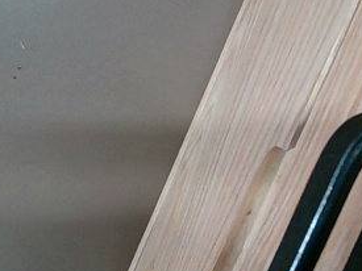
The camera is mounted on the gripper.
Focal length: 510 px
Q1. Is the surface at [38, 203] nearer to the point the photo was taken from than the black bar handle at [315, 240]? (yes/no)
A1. No.

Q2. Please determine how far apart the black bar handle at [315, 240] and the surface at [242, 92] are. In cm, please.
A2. 18.8 cm.

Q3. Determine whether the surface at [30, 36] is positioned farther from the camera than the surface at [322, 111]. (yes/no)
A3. Yes.

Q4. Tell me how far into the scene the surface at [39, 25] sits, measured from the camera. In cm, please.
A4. 35.6 cm.

